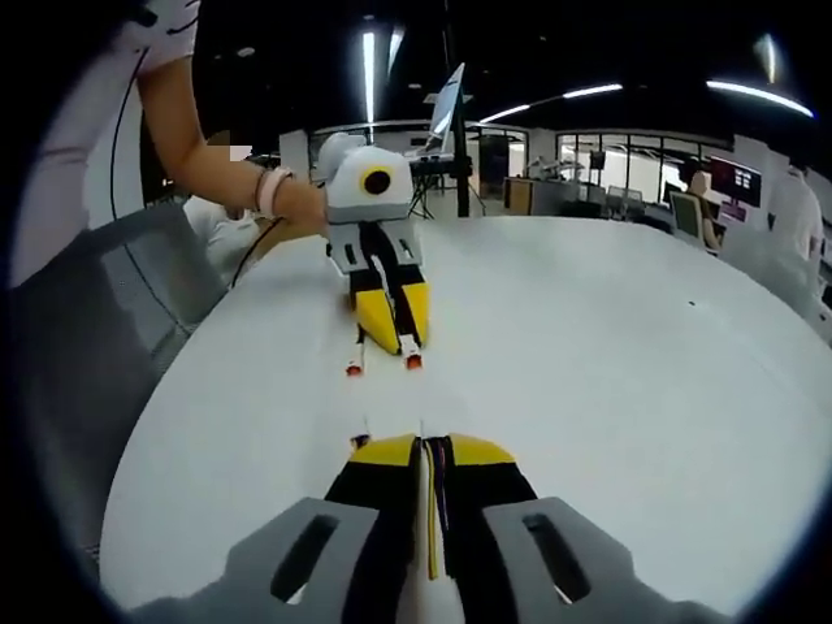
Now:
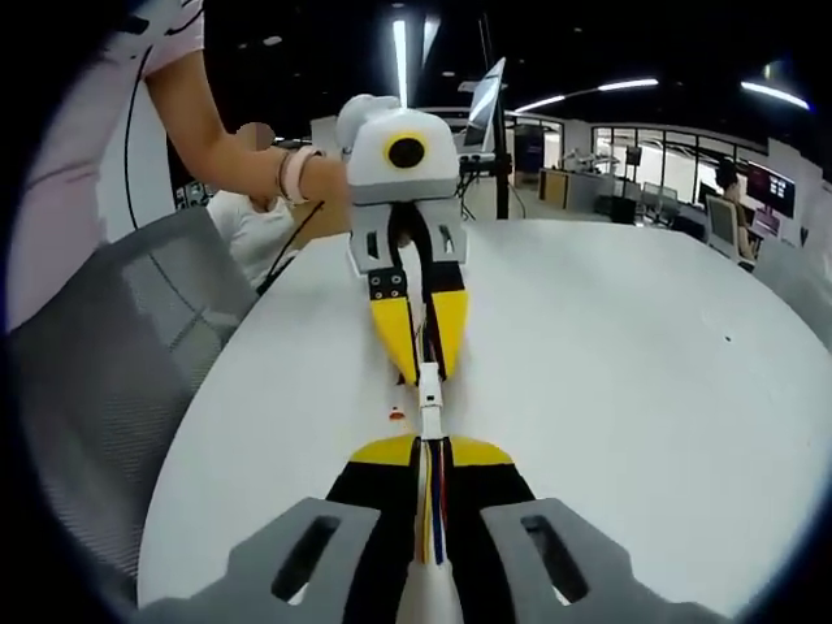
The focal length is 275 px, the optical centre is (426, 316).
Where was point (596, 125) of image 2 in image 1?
[560, 132]
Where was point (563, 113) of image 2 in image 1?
[528, 123]
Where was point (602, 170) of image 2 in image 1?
[567, 177]
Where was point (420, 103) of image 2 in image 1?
[386, 115]
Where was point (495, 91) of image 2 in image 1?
[455, 96]
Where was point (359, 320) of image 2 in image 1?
[329, 306]
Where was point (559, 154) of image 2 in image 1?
[524, 162]
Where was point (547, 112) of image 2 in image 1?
[512, 122]
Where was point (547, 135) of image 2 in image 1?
[512, 145]
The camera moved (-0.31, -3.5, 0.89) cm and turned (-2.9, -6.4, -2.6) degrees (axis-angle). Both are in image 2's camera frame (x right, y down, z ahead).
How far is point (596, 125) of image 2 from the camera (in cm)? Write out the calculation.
In image 1: (560, 132)
Lens distortion: too large to triangulate
Estimated depth ≈ 402.1 cm
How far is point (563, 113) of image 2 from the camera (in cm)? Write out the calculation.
In image 1: (528, 123)
Lens distortion: too large to triangulate
Estimated depth ≈ 408.8 cm
